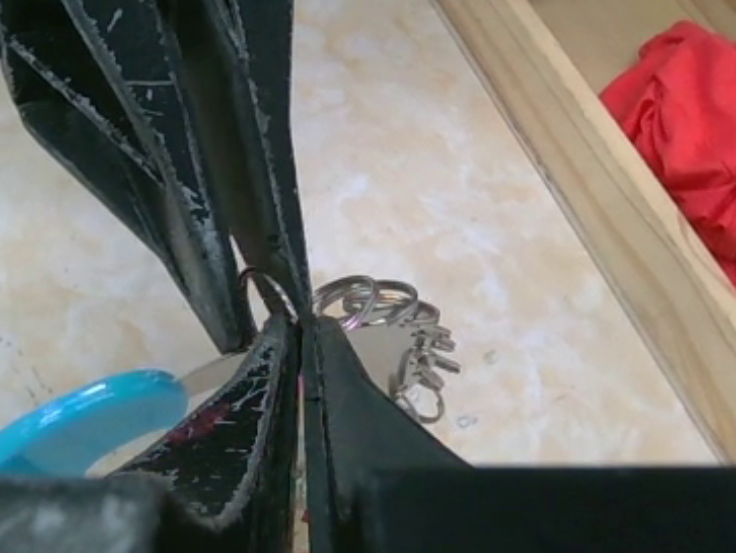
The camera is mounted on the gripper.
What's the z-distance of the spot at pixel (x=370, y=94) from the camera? 460 mm.
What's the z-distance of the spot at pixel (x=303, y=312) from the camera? 154 mm.
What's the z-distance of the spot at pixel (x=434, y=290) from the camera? 395 mm.
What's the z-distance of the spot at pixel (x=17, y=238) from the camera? 340 mm.
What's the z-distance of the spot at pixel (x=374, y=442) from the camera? 88 mm.
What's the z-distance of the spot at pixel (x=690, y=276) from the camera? 383 mm.
